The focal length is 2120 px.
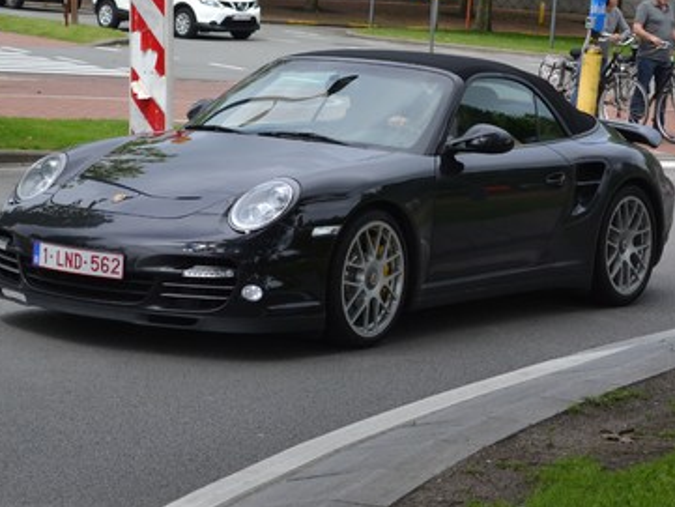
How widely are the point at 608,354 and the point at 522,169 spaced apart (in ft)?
4.51

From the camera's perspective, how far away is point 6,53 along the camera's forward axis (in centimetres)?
3611

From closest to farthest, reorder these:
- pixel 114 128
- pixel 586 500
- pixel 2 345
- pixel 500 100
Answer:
1. pixel 586 500
2. pixel 2 345
3. pixel 500 100
4. pixel 114 128

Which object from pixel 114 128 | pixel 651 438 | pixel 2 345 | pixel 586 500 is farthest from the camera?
pixel 114 128

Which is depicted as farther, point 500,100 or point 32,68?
point 32,68

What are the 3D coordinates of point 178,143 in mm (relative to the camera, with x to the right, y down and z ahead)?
(-753, -522, 10037)

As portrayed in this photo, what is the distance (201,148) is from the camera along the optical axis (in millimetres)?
9875

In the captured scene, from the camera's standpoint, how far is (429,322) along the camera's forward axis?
423 inches

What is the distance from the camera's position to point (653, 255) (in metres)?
11.9

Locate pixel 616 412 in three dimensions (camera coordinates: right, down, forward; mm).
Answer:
(1019, 581, 7795)

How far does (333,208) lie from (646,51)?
16.6 m

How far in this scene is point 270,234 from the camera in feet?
29.8

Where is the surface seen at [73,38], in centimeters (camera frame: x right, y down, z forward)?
(-528, -431, 4241)

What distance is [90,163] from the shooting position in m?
9.76

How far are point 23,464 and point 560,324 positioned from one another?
464 centimetres

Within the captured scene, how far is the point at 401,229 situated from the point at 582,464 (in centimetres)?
330

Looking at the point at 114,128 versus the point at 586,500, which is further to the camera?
the point at 114,128

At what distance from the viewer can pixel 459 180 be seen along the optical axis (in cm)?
1016

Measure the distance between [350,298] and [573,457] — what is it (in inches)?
110

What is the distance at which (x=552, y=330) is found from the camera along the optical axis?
35.4ft

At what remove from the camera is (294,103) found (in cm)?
1045

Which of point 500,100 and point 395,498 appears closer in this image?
point 395,498

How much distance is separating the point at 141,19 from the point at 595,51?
8795 mm
